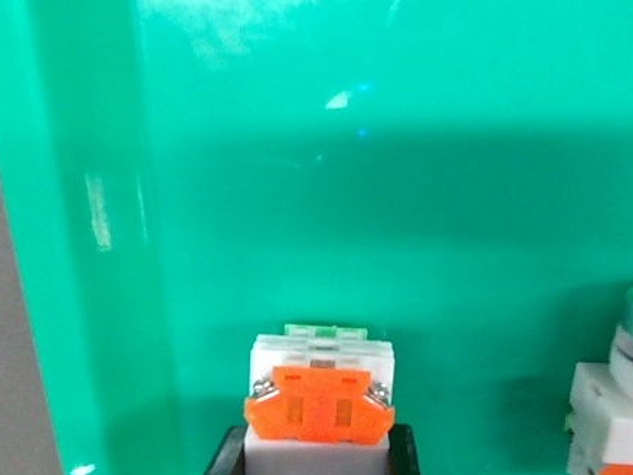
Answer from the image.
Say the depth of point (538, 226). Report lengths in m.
0.153 m
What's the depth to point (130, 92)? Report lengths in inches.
6.0 in
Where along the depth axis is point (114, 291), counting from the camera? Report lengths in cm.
15.5 cm
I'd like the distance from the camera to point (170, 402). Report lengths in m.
0.180 m
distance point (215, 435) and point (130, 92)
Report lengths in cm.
11.1 cm
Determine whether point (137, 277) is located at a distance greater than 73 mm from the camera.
Yes
